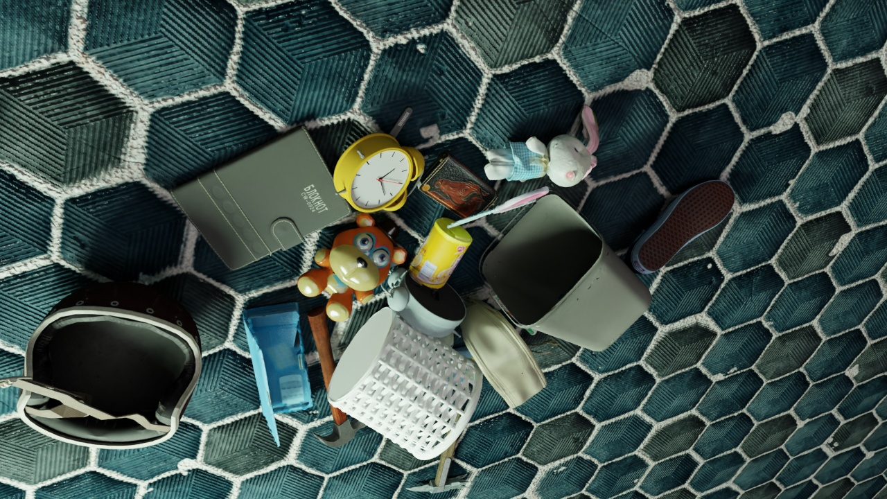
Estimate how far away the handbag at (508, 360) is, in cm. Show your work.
Endpoints: (465, 302), (532, 396)
Physical size ~ 20.5 cm
Apparent size = sqrt((532 - 465)**2 + (396 - 302)**2) = 115 px
Focal length ~ 640 px
Distance = focal length * physical size / apparent size = 640 * 20.5 / 115 = 114.1 cm
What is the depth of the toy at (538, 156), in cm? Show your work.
Endpoints: (486, 176), (597, 124)
Physical size ~ 18.9 cm
Apparent size = sqrt((597 - 486)**2 + (176 - 124)**2) = 123 px
Distance = focal length * physical size / apparent size = 640 * 18.9 / 123 = 98.3 cm
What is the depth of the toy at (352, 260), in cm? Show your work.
Endpoints: (300, 292), (374, 219)
Physical size ~ 16.1 cm
Apparent size = sqrt((374 - 300)**2 + (292 - 219)**2) = 104 px
Distance = focal length * physical size / apparent size = 640 * 16.1 / 104 = 99.1 cm
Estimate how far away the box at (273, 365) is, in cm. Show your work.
Endpoints: (257, 307), (279, 446)
Physical size ~ 23.4 cm
Apparent size = sqrt((279 - 257)**2 + (446 - 307)**2) = 141 px
Distance = focal length * physical size / apparent size = 640 * 23.4 / 141 = 106.2 cm
